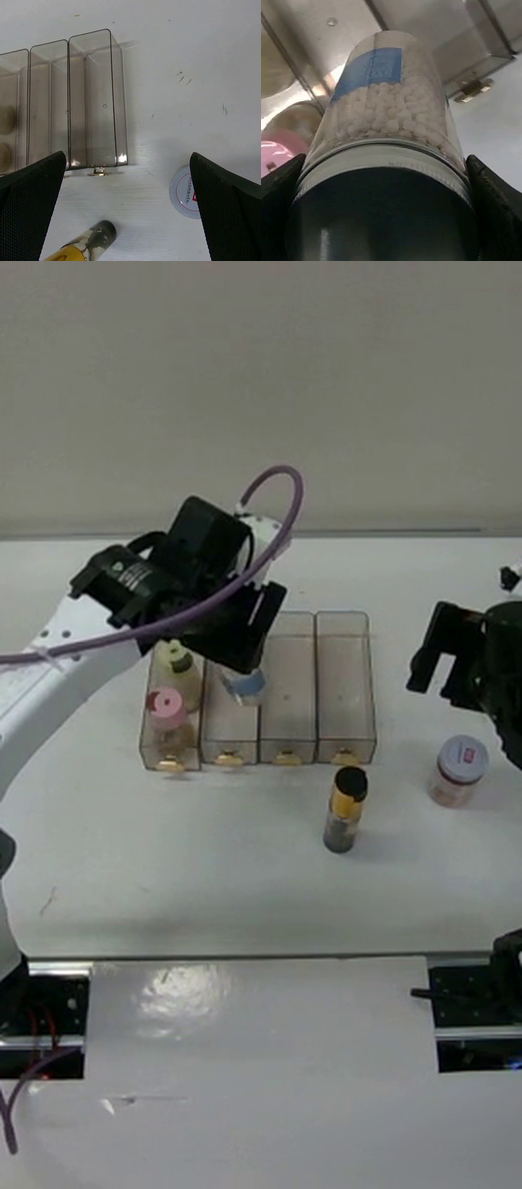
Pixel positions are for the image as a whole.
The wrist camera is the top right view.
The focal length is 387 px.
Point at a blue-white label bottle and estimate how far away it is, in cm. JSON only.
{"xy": [382, 172], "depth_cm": 10.1}
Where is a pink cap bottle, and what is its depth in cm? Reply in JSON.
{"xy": [269, 157], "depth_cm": 27.2}
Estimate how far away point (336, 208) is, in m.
0.104
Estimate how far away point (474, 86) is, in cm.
33.9
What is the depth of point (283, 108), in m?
0.377
